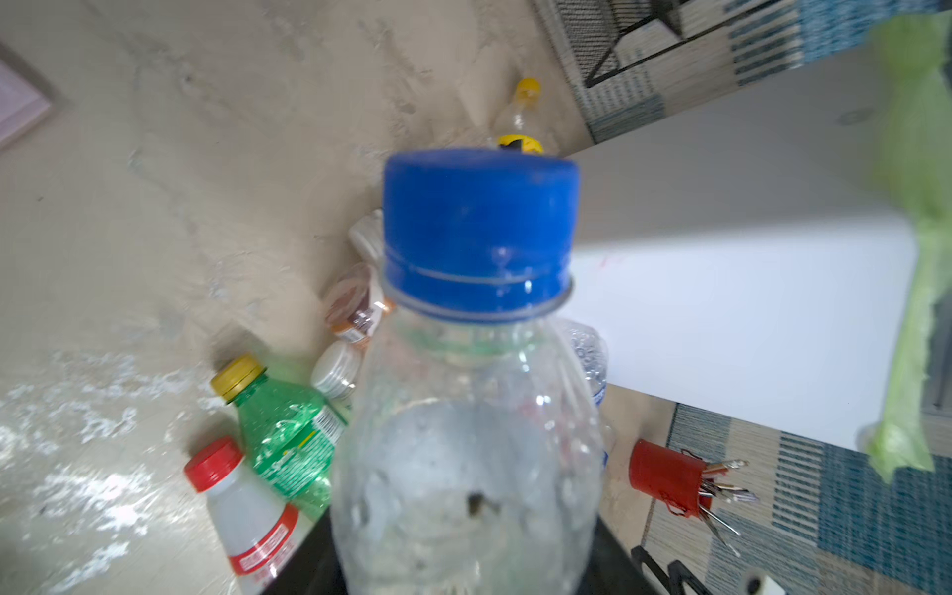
| end effector lateral offset to the green bottle located at (288, 438) (centimeters) | left 11.3 |
| fingertip approach distance the red-capped bottle located at (247, 519) (centimeters) | 7.4 |
| jaw alignment to the white bin located at (746, 258) (centimeters) | right 20.5 / up 0.1 |
